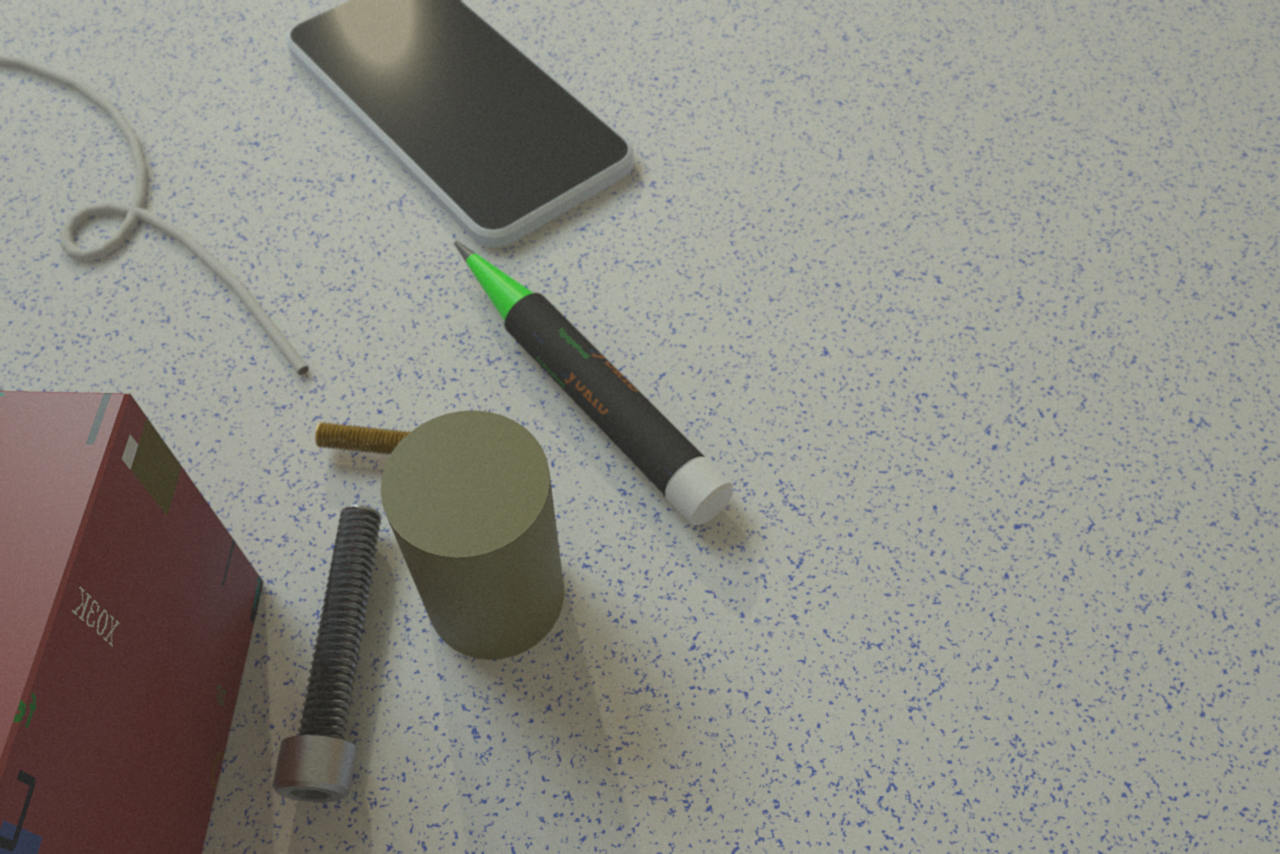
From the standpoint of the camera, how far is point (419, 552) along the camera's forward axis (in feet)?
0.773

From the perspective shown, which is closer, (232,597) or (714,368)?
(232,597)

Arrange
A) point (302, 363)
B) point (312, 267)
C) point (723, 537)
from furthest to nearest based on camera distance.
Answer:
point (312, 267), point (302, 363), point (723, 537)

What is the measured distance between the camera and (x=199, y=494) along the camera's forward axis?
253 mm

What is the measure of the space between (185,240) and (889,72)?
271 mm

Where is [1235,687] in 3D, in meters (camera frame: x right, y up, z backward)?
(0.160, -0.070, -0.285)

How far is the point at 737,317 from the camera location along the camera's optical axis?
351 mm

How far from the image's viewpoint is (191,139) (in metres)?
0.394

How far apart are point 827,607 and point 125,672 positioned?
17.7 centimetres

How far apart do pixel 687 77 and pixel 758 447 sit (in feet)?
0.561

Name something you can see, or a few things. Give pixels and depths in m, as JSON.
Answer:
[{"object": "bolt", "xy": [333, 670], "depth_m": 0.271}]

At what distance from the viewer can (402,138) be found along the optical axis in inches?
15.09

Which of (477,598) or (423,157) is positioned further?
(423,157)

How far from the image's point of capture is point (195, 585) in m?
0.252

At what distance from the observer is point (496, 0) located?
0.439 metres

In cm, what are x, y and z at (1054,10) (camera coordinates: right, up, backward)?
(17.2, 17.3, -43.9)

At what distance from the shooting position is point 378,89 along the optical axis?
397mm

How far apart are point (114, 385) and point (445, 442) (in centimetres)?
14.9
